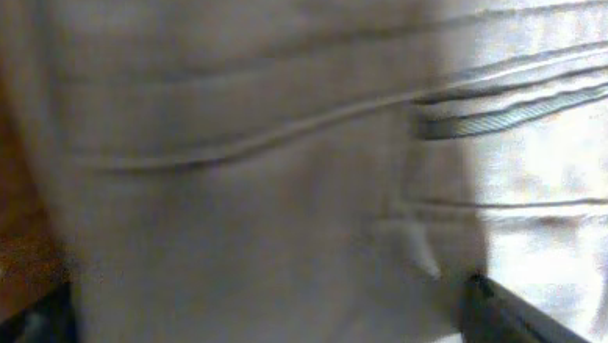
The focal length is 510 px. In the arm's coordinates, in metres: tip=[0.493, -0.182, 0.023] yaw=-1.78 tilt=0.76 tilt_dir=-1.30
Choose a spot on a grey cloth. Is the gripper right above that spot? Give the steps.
Grey cloth: pixel (388, 75)
Spot straight below the gripper: (269, 323)
Gap right in the image ≈ 0.022 m
Gap up in the image ≈ 0.047 m
Image right, in the arm's axes = (cos(yaw), sin(yaw)) = (cos(-1.78), sin(-1.78)) = (-0.208, -0.978)
Image up, in the arm's axes = (-sin(yaw), cos(yaw)) = (0.978, -0.208)
Move = gap right * image right + gap up * image up = 0.022 * (-0.208, -0.978) + 0.047 * (0.978, -0.208) = (0.041, -0.031) m
Target = tip + move = (0.493, -0.182) + (0.041, -0.031) = (0.534, -0.213) m
Distance to move = sqrt(0.041^2 + (-0.031)^2) = 0.051 m
Lined up (within 0.02 m)? 0.051 >= 0.02, so no
